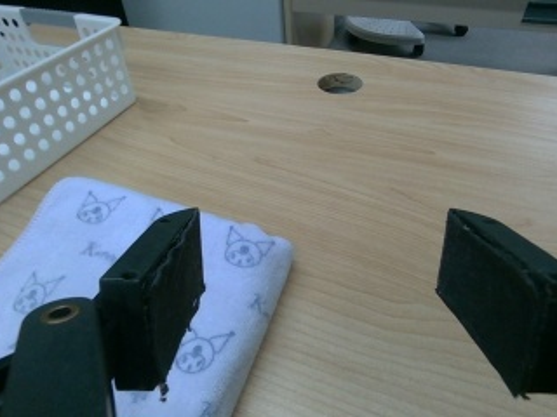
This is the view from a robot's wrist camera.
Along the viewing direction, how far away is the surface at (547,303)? 62 mm.
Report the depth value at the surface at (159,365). 71 mm.
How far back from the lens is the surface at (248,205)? 286 mm.
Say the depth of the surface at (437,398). 180 mm.
